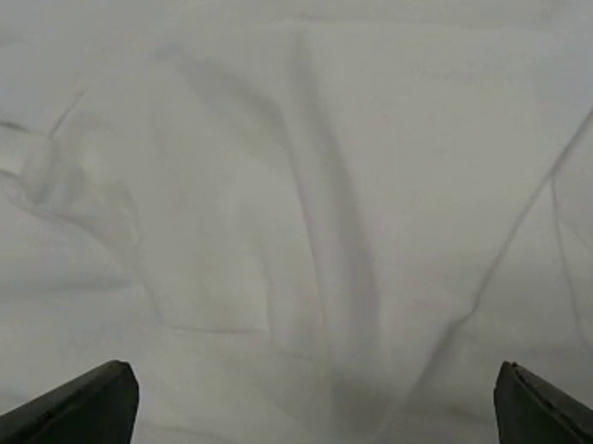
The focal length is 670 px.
Report the depth value at point (278,278).
A) 18 centimetres B) 38 centimetres C) 26 centimetres
C)
Report the depth value at point (588,443).
A) 18 centimetres B) 9 centimetres
B)
Report the depth value at point (36,158).
A) 82 centimetres B) 48 centimetres C) 17 centimetres D) 28 centimetres
D)
Report the depth value at point (583,343).
A) 42 centimetres B) 76 centimetres C) 23 centimetres D) 13 centimetres
C)
Report the depth value at point (559,393).
A) 6 centimetres B) 23 centimetres C) 12 centimetres D) 3 centimetres
C)
Report the depth value at point (38,295).
A) 29 centimetres B) 64 centimetres
A)
distance from camera to point (343,90)?
A) 47 centimetres B) 25 centimetres
B)
